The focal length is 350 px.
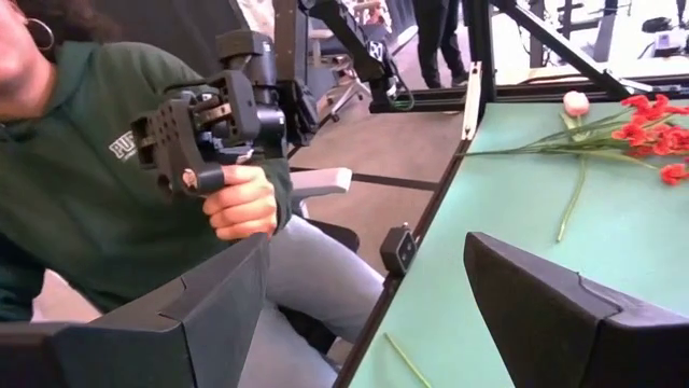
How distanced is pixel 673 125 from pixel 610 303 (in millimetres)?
644

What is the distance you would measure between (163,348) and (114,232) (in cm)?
48.6

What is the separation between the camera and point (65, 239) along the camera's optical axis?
0.434m

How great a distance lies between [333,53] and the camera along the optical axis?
284.1 centimetres

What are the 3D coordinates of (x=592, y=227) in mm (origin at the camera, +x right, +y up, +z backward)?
(313, -47, -435)

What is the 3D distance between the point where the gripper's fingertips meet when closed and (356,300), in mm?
482

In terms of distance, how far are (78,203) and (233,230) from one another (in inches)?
10.20

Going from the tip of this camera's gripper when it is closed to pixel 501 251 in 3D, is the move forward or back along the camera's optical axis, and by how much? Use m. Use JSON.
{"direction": "back", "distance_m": 0.021}

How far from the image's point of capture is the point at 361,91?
10.635 feet

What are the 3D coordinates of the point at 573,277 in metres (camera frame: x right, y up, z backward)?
(0.049, -0.019, -0.074)

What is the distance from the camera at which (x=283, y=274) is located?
569 millimetres

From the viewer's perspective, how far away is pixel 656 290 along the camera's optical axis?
1.168 feet

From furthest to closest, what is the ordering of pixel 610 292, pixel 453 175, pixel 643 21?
1. pixel 643 21
2. pixel 453 175
3. pixel 610 292

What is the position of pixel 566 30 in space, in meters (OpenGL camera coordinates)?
(1.616, 1.150, -2.496)

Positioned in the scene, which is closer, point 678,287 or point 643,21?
point 678,287

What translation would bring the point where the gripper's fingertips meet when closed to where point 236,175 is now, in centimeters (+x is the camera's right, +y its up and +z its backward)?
(-10.5, 3.2, -20.2)

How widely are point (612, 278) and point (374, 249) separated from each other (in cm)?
134.3

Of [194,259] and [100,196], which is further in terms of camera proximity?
[194,259]

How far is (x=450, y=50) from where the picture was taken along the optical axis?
8.599ft

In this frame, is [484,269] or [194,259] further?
[194,259]

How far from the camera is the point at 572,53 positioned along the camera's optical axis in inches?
23.51

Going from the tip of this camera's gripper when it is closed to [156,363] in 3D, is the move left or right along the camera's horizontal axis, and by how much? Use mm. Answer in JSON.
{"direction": "left", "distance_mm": 38}

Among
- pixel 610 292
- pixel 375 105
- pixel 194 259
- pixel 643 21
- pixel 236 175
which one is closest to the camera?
pixel 610 292

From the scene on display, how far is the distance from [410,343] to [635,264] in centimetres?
26.4

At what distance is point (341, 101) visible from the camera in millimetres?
3150

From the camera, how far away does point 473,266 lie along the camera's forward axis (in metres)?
0.101

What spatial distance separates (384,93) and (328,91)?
265.5 centimetres
